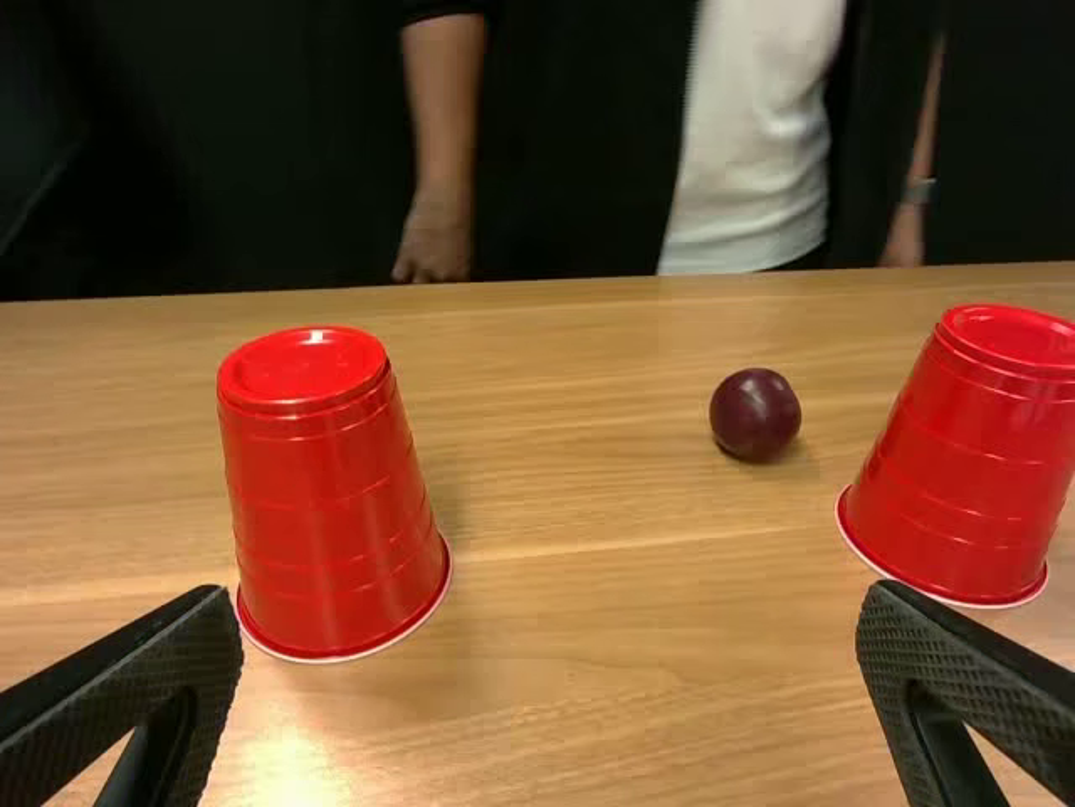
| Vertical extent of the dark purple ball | 4.8 cm |
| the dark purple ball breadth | 5.1 cm |
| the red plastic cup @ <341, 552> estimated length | 13.5 cm |
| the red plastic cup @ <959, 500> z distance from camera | 28.4 cm |
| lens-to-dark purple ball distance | 36.3 cm |
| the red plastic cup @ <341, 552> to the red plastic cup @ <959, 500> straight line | 26.2 cm |
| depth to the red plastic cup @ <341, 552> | 25.3 cm |
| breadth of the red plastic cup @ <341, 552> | 7.4 cm |
